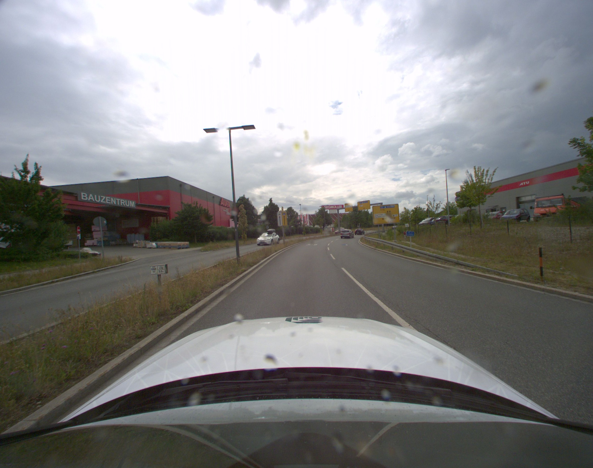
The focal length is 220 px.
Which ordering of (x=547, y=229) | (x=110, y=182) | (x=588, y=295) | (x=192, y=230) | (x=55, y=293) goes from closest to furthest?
(x=588, y=295) → (x=55, y=293) → (x=547, y=229) → (x=192, y=230) → (x=110, y=182)

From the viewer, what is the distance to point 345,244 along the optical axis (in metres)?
24.9

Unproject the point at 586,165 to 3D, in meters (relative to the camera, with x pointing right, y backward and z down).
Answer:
(16.62, -12.88, -3.84)

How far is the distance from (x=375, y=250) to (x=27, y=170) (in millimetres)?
25142

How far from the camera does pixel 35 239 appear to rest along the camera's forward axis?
48.1 feet

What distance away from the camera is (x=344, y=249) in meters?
18.8

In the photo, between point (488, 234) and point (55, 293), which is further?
point (488, 234)

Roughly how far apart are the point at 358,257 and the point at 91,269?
13428 millimetres

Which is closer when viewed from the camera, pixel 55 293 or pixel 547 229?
pixel 55 293

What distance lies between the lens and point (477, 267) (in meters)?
8.00

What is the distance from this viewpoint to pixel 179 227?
32.2 meters

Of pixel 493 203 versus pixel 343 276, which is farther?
pixel 493 203

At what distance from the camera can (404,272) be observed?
26.6ft

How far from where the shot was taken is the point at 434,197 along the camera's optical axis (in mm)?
28988

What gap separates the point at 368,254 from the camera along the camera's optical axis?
1438 cm

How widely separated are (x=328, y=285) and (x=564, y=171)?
141 ft

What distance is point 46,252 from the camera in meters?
15.4

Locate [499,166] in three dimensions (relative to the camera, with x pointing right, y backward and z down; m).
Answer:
(14.65, -16.32, -4.79)

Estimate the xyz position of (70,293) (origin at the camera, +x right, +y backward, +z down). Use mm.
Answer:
(-6702, -6459, 1765)

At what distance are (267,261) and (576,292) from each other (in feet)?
34.2

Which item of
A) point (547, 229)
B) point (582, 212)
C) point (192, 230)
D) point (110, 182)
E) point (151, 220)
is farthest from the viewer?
point (110, 182)

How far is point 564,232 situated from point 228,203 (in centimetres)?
6407

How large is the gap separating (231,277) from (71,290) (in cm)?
487
